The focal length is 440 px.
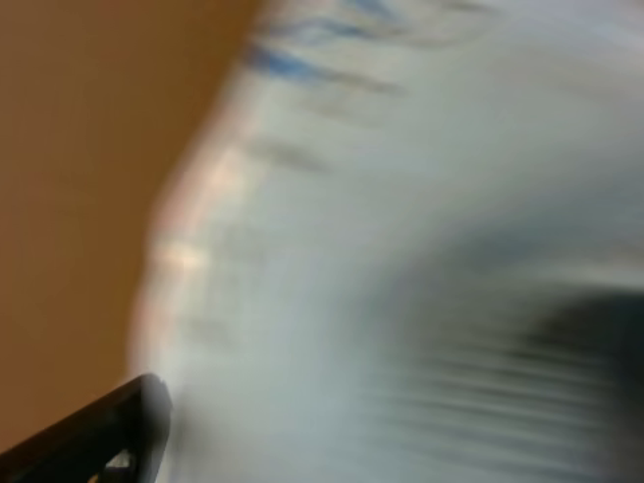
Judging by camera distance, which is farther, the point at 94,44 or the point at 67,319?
the point at 67,319

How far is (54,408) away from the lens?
0.335 meters

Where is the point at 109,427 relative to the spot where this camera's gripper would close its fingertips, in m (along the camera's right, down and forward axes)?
(-0.042, -0.003, -0.019)

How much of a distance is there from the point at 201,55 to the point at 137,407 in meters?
0.198

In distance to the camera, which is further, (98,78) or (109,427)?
(98,78)

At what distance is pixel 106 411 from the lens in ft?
0.250

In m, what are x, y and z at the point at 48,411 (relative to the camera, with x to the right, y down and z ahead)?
(-0.201, 0.125, 0.334)

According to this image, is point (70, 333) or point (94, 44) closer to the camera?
point (94, 44)

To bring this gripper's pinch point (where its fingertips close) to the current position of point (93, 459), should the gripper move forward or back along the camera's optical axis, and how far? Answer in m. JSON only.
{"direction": "back", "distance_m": 0.023}

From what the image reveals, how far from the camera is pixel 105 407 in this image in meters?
0.077

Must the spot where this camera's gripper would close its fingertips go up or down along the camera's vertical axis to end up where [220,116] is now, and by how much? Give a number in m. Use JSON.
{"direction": "up", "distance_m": 0.106}

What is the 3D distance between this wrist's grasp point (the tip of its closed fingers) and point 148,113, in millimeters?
202

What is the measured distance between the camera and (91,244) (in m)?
0.269

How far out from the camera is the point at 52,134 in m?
0.225

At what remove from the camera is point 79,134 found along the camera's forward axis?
230mm

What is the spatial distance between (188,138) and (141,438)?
199 mm

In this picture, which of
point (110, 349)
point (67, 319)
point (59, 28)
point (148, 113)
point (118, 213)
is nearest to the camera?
point (59, 28)

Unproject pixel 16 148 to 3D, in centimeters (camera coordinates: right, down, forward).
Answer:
(-14.8, -4.6, 22.1)

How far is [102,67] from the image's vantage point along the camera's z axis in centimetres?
21.6

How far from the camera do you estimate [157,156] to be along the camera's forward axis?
254mm

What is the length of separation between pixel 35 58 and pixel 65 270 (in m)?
0.123

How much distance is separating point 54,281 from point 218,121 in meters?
0.139

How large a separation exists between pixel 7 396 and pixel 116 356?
69 millimetres

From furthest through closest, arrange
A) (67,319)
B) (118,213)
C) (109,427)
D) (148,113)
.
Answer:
(67,319)
(118,213)
(148,113)
(109,427)

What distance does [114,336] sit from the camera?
31.8 centimetres

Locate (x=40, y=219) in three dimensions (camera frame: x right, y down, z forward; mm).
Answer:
(-153, -12, 247)
